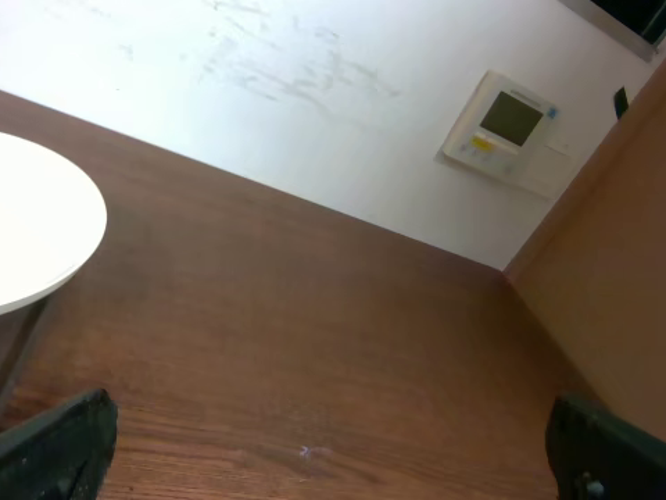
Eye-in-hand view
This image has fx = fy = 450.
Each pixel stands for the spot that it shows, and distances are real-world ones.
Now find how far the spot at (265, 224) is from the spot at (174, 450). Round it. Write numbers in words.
thirty-one centimetres
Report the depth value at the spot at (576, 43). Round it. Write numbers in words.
fifty-nine centimetres
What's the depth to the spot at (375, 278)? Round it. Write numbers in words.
fifty-four centimetres
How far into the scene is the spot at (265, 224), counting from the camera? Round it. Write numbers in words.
fifty-three centimetres
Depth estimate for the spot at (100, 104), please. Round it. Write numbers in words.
fifty-four centimetres
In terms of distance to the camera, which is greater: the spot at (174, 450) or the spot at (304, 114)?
the spot at (304, 114)
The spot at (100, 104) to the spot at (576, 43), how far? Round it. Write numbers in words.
sixty-one centimetres
